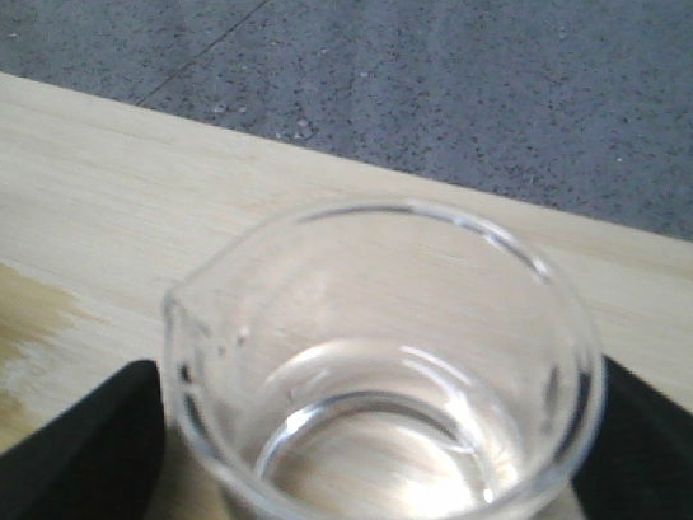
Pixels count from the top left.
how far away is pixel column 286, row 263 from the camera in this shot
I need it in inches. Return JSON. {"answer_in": 5.5}
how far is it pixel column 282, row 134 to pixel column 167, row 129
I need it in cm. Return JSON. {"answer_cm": 4.8}
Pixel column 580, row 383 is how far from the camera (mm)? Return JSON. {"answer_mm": 107}
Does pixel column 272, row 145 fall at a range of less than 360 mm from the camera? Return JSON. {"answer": true}
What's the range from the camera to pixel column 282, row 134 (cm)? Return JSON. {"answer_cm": 24.7}
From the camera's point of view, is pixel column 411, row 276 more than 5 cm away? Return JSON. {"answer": true}
